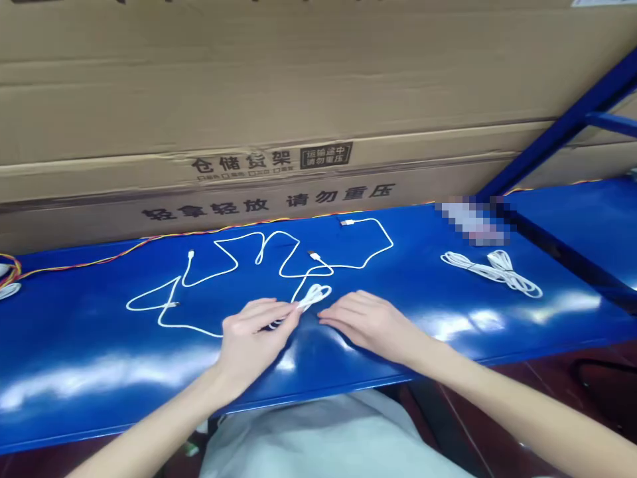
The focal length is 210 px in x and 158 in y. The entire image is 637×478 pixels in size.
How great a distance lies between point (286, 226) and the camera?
46.8cm

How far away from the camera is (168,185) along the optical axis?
306 mm

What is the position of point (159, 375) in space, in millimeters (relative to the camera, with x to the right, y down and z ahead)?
(-220, 248, 267)

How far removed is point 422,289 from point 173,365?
17.30 inches

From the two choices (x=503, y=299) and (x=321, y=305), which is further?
(x=503, y=299)

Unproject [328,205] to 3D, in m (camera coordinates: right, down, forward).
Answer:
(0.020, -0.098, 0.471)

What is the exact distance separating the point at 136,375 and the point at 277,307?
23.4cm

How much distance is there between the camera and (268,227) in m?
0.466

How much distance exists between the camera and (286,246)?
0.420m

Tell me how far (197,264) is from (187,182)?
0.664 ft

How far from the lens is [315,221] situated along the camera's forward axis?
485 millimetres

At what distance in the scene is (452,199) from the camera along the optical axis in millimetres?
557

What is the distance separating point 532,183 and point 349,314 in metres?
0.645

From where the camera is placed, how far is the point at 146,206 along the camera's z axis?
0.349 m

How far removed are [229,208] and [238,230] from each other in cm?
7.9

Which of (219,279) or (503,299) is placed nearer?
(219,279)

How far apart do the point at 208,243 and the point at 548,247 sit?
2.228 feet

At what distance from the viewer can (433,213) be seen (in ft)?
1.769

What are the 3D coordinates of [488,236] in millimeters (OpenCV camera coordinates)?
(343, -8, 475)

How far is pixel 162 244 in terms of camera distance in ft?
1.359
